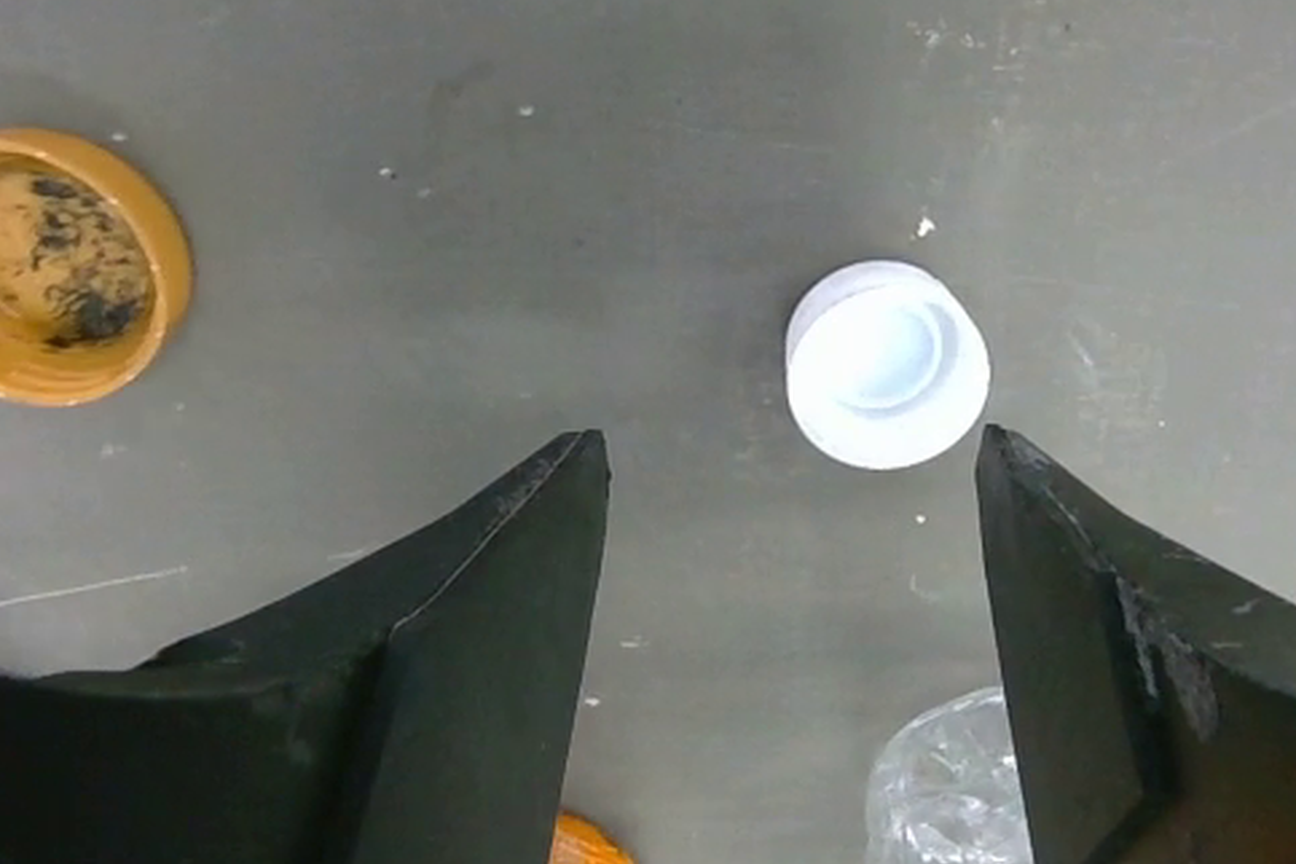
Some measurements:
> If the white cap located at (884, 350) were dragged vertically to the bottom of the photo, would the bottom-right quarter contain it?
yes
> Suppose the right side of the image were blacked out. Would the white cap located at (884, 350) be hidden?
yes
